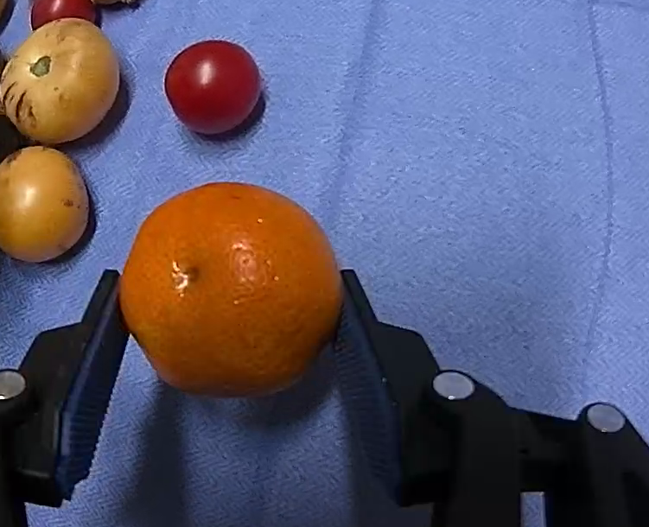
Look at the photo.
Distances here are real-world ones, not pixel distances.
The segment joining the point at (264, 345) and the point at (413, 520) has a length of 8.5 cm.
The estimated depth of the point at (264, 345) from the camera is 9.8 cm.
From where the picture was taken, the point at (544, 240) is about 15.2 cm away.
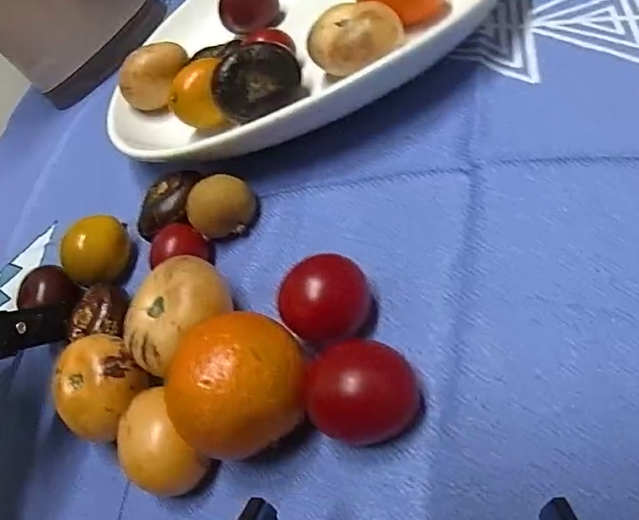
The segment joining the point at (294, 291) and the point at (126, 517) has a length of 11.8 cm.
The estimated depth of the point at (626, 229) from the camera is 14.8 cm.
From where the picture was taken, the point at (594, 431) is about 12.1 cm away.
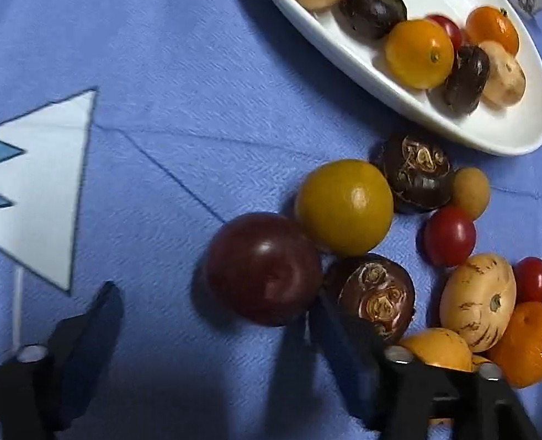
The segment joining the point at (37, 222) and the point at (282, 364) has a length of 11.4 cm.
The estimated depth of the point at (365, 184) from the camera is 11.4 cm.
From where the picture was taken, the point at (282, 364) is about 12.8 cm away.
